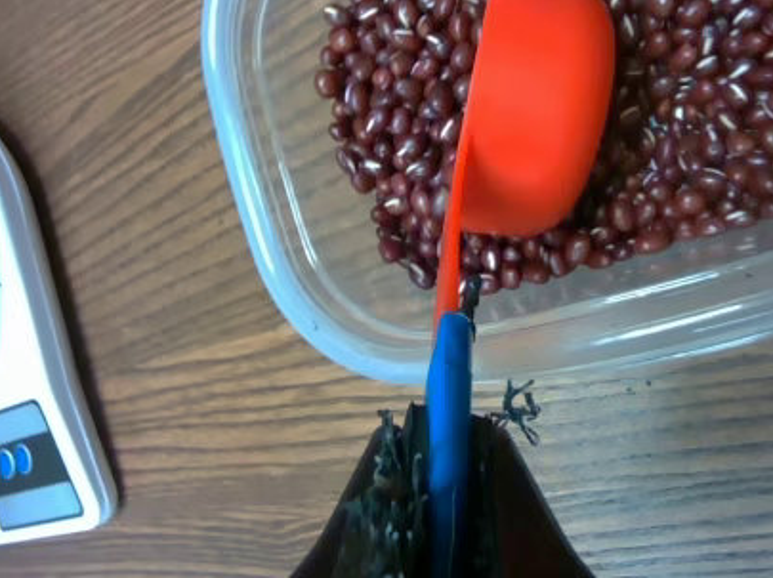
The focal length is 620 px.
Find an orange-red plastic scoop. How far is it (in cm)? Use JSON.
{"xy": [546, 54], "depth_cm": 12.5}
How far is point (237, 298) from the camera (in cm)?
24.2
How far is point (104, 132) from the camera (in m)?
0.269
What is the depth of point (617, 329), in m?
0.109
